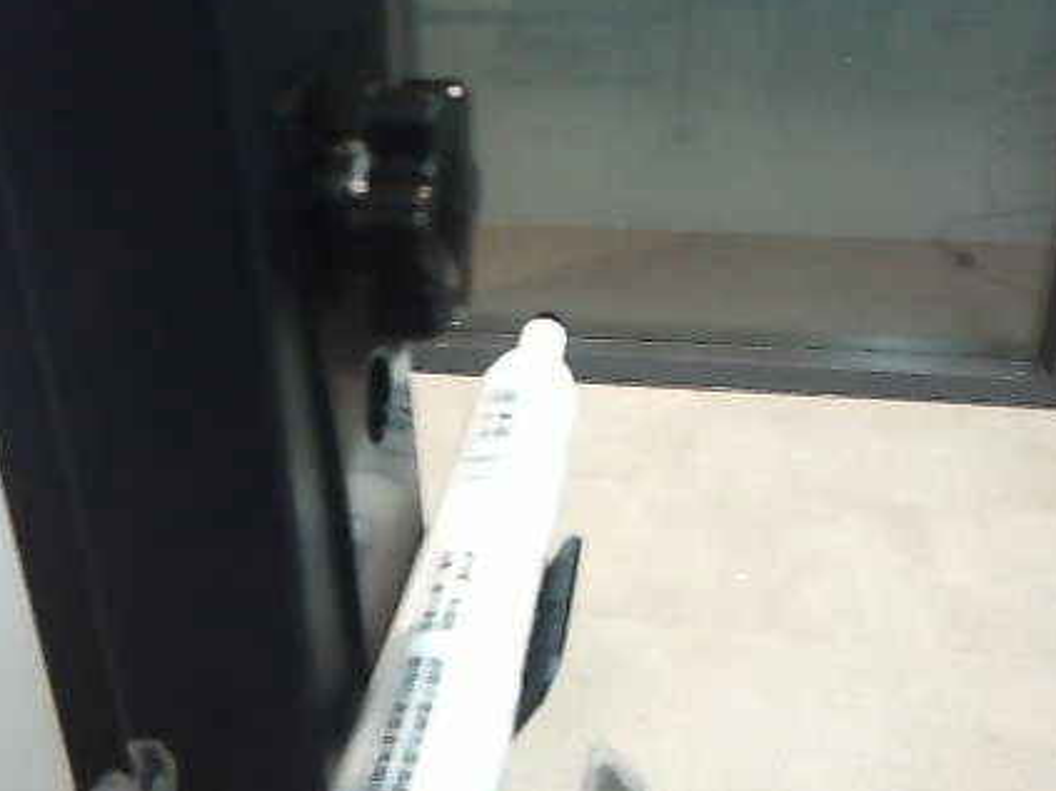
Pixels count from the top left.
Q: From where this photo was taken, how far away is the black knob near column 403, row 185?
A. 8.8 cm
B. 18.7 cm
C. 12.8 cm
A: A
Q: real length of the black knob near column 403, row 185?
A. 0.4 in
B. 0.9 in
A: B
